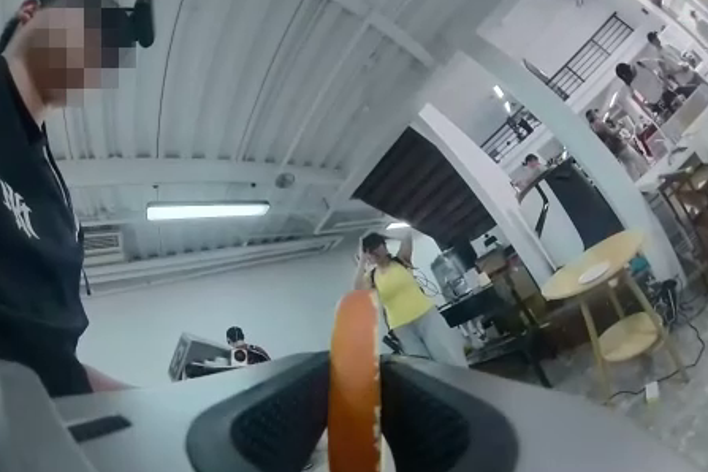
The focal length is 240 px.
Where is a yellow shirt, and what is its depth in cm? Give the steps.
Position in the image: (404, 303)
Opposite edges: (386, 268), (413, 320)
Size in pixels = √((413 - 386)² + (320 - 268)²) = 59 px
Physical size ≈ 35.0 cm
Distance = focal length × physical size / size in pixels = 240 × 35.0 / 59 = 142.4 cm
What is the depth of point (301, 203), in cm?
280.8
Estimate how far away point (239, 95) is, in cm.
137.8
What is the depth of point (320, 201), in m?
2.96
